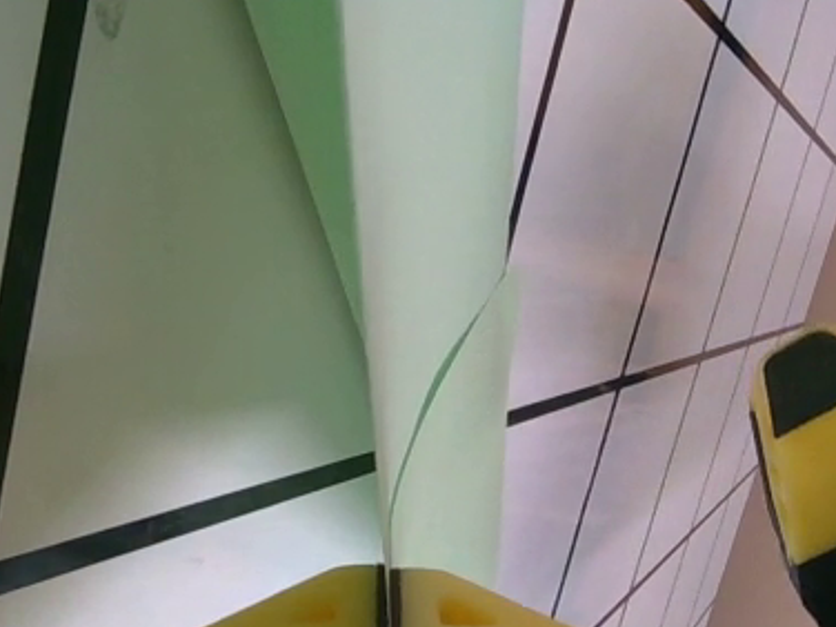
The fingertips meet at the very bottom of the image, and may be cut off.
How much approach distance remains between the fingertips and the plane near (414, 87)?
51 mm
